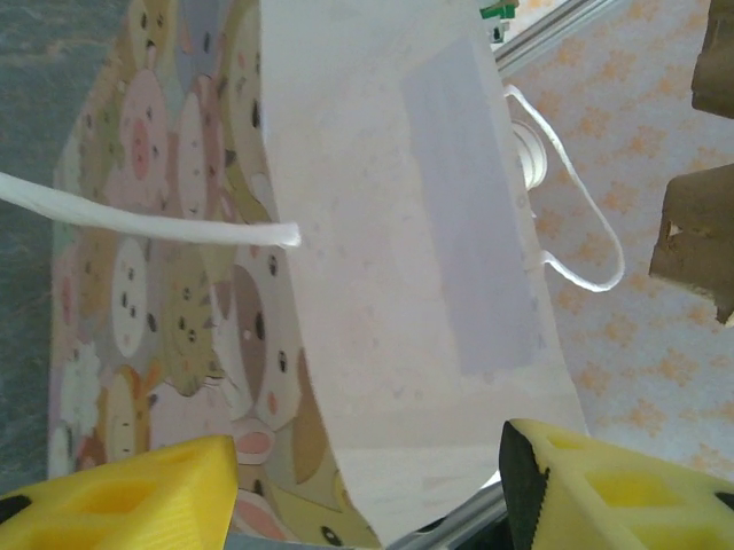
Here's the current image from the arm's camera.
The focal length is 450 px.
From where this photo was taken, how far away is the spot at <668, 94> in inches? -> 27.4
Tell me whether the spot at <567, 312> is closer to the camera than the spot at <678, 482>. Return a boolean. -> False
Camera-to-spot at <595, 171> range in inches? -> 30.4
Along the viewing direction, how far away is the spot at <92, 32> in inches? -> 14.1
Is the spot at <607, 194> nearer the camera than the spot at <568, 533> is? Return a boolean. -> False
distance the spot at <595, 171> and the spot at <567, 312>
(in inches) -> 9.9
